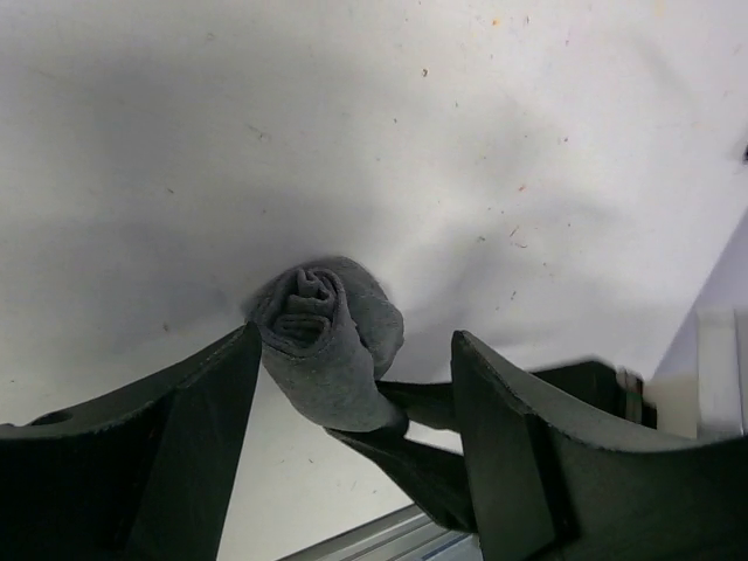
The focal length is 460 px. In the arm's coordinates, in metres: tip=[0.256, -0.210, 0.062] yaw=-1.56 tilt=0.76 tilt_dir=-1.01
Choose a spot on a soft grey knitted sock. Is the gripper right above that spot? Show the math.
Soft grey knitted sock: at (325, 318)
Where the gripper would land: (280, 279)
Error right in the picture ≈ 0.007 m
Error up in the picture ≈ -0.010 m
Picture right, in the arm's axes = (cos(yaw), sin(yaw)) = (cos(-1.56), sin(-1.56)) = (0.011, -1.000)
Picture up, in the arm's axes = (-sin(yaw), cos(yaw)) = (1.000, 0.011)
Move = error right · picture right + error up · picture up = 0.007 · (0.011, -1.000) + (-0.010) · (1.000, 0.011) = (-0.010, -0.007) m
Target = tip + move = (0.256, -0.210) + (-0.010, -0.007) = (0.246, -0.217) m
Distance to move = √((-0.010)² + (-0.007)²) = 0.012 m
Lined up (within 0.02 m)? 0.012 < 0.02, so yes
